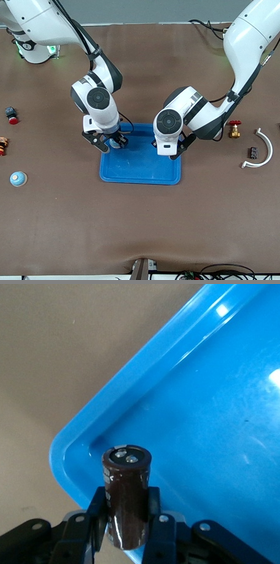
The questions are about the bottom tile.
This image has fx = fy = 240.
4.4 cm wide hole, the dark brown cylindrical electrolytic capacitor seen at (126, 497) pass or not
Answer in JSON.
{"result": true}
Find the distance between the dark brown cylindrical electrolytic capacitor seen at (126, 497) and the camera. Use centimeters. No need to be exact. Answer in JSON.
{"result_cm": 14}
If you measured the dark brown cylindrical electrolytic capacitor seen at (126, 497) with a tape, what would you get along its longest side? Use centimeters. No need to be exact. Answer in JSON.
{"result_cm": 6}
